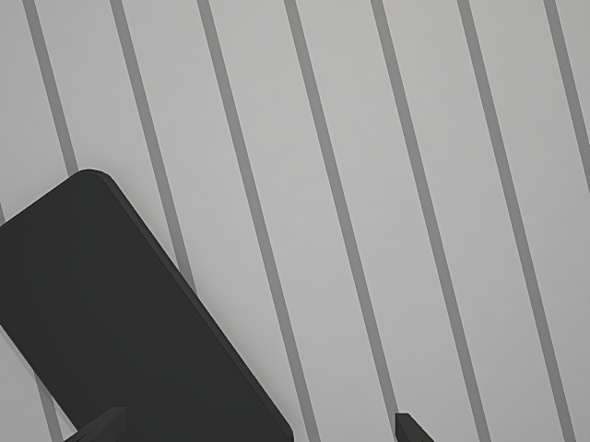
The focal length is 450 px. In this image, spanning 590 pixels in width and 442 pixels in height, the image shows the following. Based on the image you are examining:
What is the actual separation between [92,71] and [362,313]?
6.16 inches

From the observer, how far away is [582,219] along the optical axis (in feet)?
0.648

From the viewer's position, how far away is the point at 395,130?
0.196 m

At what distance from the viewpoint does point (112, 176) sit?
0.196 m

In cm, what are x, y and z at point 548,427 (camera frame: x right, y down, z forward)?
(11.1, 9.1, 19.9)

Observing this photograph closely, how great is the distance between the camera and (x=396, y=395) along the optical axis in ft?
0.651

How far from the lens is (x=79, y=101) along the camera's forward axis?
0.195 metres

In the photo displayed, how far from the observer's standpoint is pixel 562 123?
7.74 inches

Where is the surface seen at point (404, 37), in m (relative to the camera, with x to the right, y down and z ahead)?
(0.047, -0.079, 0.196)

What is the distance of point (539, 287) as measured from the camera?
198 mm

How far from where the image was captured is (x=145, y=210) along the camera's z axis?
0.196 m

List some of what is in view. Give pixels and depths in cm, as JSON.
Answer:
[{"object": "phone", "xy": [122, 323], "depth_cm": 18.9}]

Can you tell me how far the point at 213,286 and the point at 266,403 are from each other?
54 millimetres

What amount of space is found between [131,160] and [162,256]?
0.044 m

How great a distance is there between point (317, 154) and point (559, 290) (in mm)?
121
